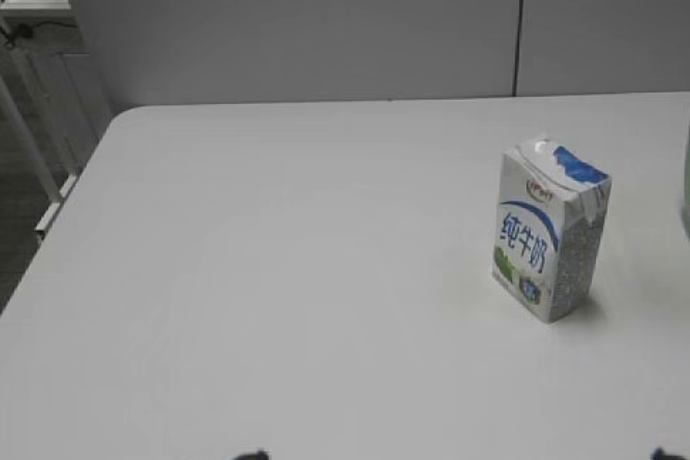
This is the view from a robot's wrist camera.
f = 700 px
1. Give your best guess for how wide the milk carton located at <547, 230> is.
Around 7.4 cm.
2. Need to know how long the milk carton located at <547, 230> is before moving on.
Around 11.7 cm.
